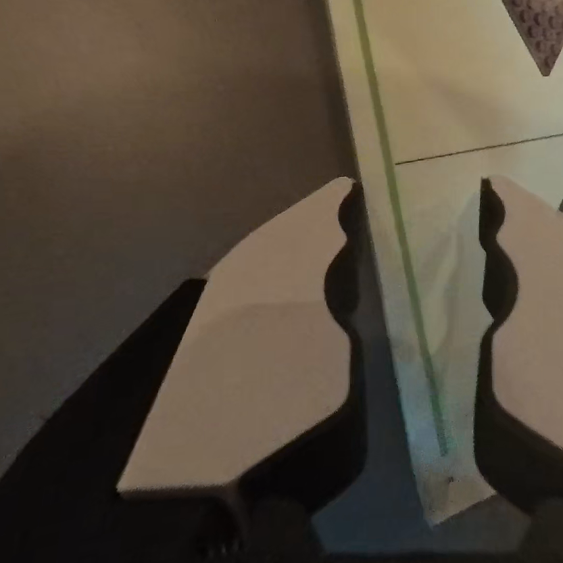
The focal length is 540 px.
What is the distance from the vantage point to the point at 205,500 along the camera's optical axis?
69 millimetres

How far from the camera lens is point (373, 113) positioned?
141mm

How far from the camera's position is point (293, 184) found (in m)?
0.144

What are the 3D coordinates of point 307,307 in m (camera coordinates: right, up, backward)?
(0.005, -0.004, -0.090)

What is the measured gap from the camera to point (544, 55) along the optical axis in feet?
0.463

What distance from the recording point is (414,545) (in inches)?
6.20

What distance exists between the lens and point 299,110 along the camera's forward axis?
0.464 feet

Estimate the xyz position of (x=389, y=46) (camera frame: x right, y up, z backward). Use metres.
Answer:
(0.030, 0.064, -0.138)

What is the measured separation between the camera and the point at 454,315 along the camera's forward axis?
15.1 centimetres

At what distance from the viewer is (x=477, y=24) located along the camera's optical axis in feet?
0.454

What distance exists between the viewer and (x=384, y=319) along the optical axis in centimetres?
14.9
